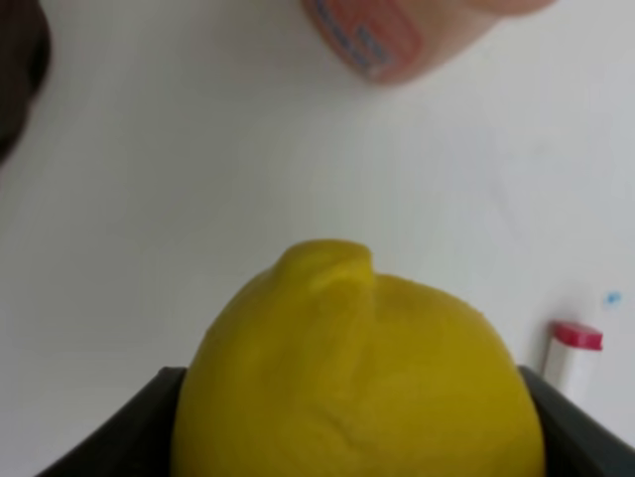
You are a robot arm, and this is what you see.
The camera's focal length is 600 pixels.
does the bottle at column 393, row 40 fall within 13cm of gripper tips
yep

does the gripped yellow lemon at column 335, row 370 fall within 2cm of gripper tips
nope

